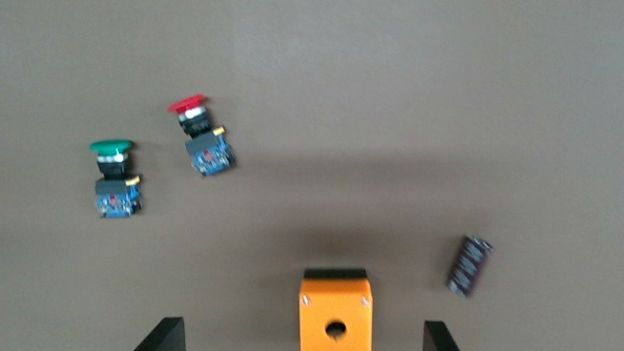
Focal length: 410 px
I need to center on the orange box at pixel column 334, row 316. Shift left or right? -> right
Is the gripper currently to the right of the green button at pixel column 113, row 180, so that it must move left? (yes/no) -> yes
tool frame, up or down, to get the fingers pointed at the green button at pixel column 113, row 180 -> up
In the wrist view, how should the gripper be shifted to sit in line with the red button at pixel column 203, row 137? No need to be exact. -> 0.12 metres to the left and 0.08 metres up
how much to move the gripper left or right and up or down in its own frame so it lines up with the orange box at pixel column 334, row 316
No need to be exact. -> 0.01 metres to the right and 0.10 metres down
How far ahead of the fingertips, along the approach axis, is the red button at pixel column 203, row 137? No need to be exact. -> 0.25 metres
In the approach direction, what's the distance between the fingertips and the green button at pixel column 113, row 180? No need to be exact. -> 0.25 metres
